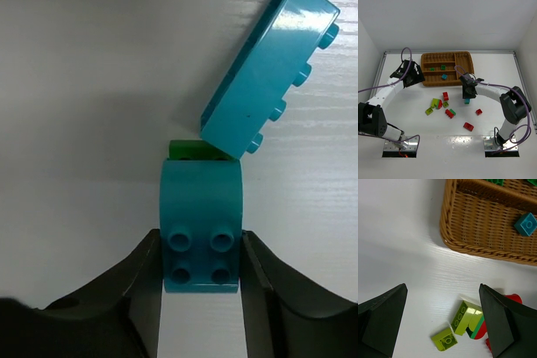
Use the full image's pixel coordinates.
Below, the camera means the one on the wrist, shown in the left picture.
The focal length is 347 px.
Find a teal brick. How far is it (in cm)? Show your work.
Location: (200, 204)
Opposite edges: (201, 160), (201, 292)
Apparent size = 292 - 160 = 132 px
Physical size: about 5.4 cm
Distance = focal length * physical size / apparent size = 347 * 5.4 / 132 = 14.2 cm
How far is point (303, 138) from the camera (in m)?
0.165
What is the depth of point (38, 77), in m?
0.153
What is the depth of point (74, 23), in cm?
14.4
